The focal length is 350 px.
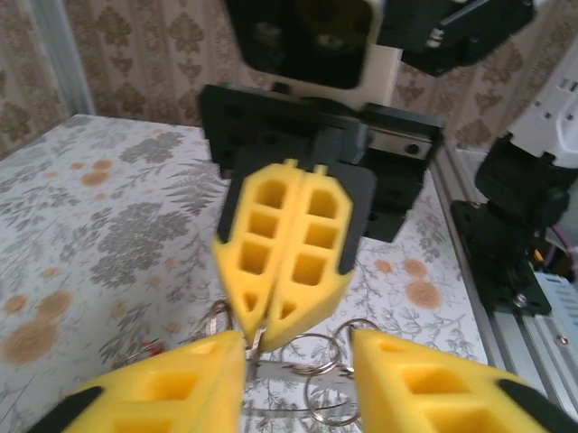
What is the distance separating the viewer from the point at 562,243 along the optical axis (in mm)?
466

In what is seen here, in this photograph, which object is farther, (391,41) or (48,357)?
(48,357)

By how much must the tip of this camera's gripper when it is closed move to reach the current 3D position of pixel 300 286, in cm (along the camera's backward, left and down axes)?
(-2.5, -0.1, -1.1)

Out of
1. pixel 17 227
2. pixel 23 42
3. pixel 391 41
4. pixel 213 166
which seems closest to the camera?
pixel 391 41

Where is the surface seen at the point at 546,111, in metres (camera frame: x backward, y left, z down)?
(-0.336, -0.246, -0.102)

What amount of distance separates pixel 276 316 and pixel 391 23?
0.305 feet

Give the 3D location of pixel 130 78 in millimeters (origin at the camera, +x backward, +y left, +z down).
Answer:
(-716, 332, -284)

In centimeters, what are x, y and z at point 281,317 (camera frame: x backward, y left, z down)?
(-12.0, 0.4, 3.4)

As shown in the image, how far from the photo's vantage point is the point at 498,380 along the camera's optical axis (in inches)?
2.51

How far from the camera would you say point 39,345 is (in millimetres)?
324

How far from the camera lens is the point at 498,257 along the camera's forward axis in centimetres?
42.7

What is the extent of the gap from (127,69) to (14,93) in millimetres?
199

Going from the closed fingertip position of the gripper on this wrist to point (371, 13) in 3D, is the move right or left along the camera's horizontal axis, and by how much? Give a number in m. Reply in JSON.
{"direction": "right", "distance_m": 0.019}

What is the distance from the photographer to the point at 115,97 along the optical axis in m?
0.75

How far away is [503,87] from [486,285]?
41.2 cm

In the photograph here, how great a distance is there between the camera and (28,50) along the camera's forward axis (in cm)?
63.6

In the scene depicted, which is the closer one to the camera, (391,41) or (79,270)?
(391,41)

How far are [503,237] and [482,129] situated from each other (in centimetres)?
34.3

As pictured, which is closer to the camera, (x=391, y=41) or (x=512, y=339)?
(x=391, y=41)

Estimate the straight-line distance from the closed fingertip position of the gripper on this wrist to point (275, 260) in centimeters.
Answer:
3.4

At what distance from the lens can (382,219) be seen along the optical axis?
0.564 ft

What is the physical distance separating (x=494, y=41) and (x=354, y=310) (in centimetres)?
27.0

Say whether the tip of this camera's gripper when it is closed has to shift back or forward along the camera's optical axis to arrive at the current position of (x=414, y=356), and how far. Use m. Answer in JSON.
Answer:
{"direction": "back", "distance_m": 0.021}

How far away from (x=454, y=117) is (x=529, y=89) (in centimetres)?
12.7

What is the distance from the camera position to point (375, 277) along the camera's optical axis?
0.41m

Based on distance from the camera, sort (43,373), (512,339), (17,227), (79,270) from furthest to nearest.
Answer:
(17,227)
(79,270)
(512,339)
(43,373)

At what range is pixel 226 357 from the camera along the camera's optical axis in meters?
0.07
